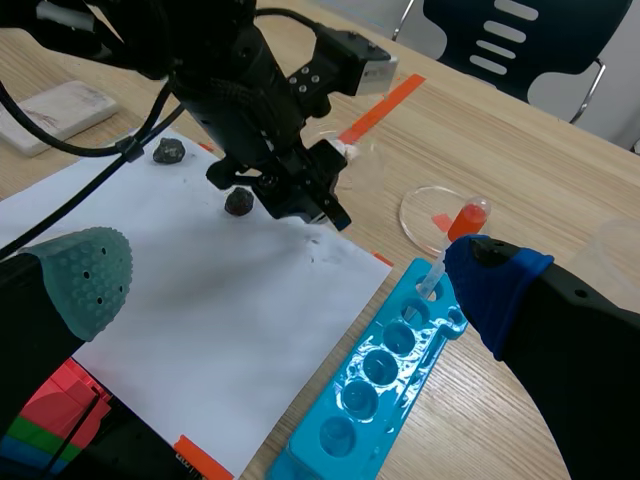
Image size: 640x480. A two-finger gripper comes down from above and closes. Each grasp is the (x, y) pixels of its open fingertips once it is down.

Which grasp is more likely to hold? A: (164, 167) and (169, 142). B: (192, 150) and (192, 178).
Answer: A

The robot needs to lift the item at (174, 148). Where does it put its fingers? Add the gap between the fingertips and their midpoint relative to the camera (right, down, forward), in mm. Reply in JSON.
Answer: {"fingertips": [[147, 172], [193, 141]], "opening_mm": 60, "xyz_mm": [-153, -81, 385]}

